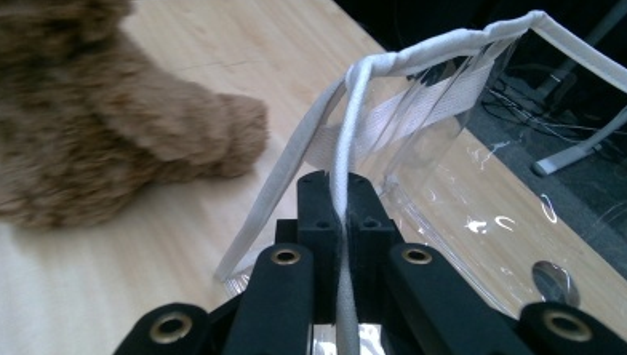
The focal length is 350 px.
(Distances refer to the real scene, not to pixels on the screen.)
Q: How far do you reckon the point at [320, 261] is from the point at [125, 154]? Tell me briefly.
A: Just about 200 mm.
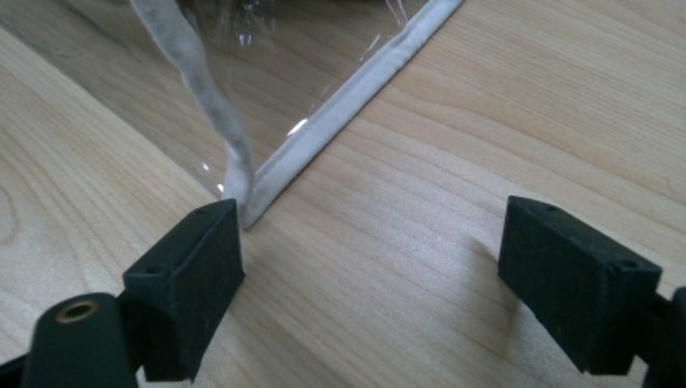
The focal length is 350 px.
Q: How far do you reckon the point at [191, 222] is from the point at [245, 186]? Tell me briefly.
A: Just about 46 mm.
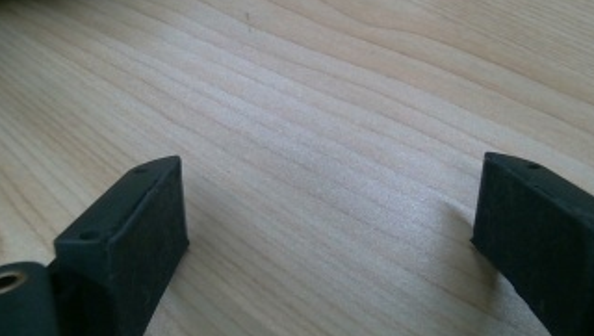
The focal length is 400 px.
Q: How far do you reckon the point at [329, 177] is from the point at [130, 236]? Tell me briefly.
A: Just about 74 mm.
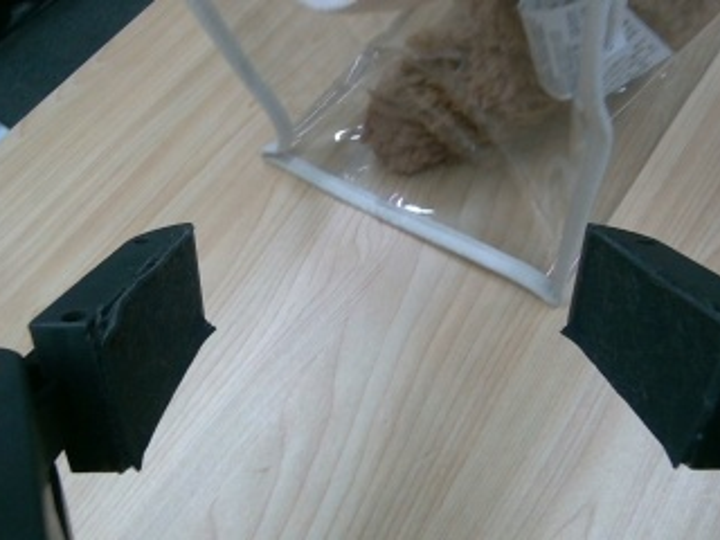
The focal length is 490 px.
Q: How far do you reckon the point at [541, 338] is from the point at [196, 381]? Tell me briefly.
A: Just about 176 mm.
